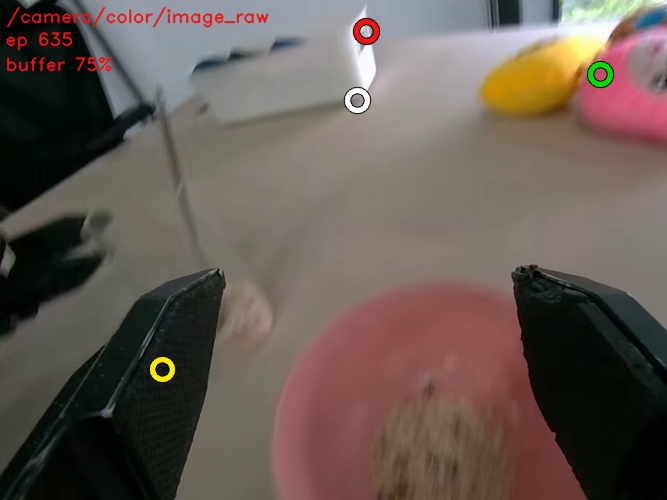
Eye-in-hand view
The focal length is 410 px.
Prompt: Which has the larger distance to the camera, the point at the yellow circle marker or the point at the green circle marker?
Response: The point at the green circle marker.

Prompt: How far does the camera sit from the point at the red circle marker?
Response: 21.3 inches.

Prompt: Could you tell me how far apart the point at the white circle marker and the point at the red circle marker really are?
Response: 3.9 inches.

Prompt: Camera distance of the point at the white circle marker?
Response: 20.8 inches.

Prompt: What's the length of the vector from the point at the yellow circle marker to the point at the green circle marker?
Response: 14.2 inches.

